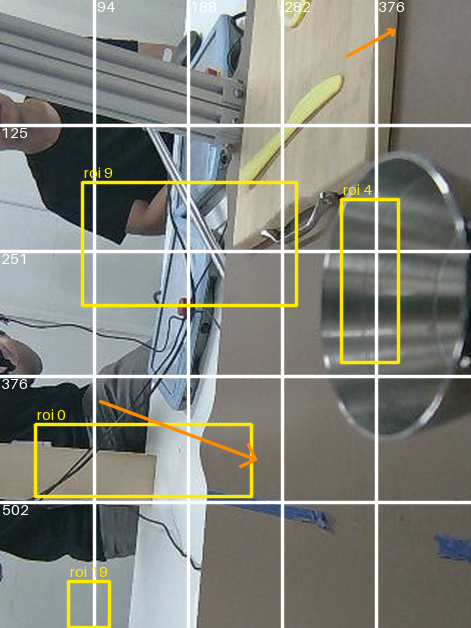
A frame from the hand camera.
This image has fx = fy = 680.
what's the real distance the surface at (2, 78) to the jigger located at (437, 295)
575 mm

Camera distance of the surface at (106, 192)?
1843 mm

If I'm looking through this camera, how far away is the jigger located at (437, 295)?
177 mm

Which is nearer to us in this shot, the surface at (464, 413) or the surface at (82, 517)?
the surface at (464, 413)

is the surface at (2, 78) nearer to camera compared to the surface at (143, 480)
yes

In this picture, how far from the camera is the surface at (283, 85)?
593 mm

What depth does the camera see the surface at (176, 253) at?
1192 mm

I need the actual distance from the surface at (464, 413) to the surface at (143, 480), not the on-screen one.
1150 mm

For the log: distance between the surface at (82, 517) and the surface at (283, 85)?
1190 mm

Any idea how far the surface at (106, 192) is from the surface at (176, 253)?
726 mm

